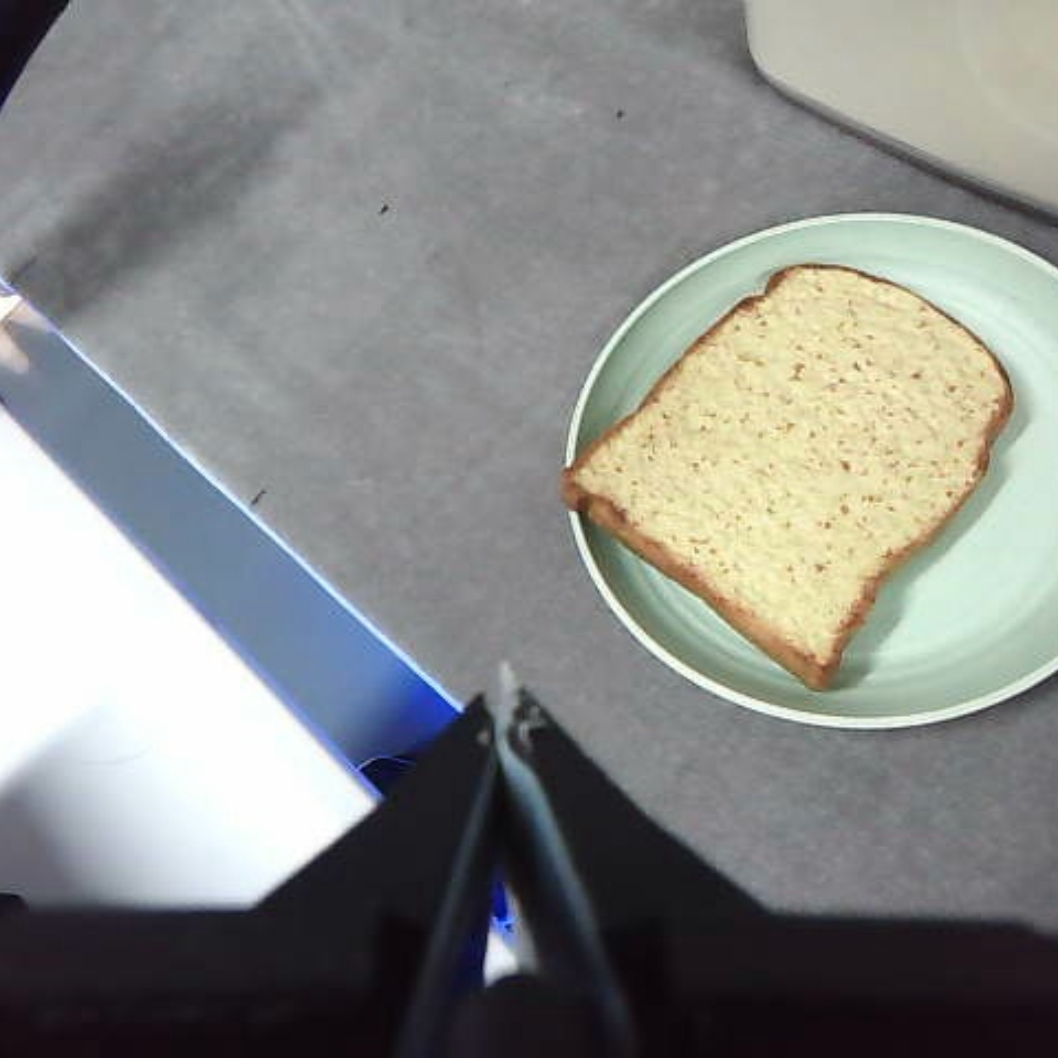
Operator: width check, the bread vs 8.1 cm: is it wider
Robot: Yes.
